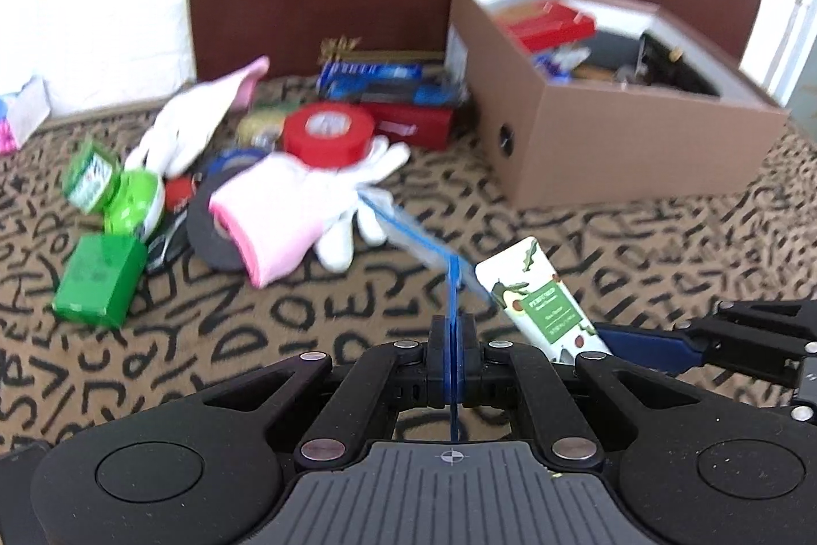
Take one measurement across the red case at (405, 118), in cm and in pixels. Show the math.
Physical span ≈ 3.3 cm
Edge pixels: (404, 141), (407, 105)
Span in pixels = √((407 − 404)² + (141 − 105)²) = 36 px
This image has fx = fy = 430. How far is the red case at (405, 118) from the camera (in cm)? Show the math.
Depth = focal length × physical span / span in pixels = 430 × 3.3 / 36 = 39.4 cm
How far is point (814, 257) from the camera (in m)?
0.359
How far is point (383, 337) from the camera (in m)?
0.243
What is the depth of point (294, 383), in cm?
8.1
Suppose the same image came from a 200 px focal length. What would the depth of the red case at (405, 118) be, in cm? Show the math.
Depth = focal length × physical span / span in pixels = 200 × 3.3 / 36 = 18.3 cm
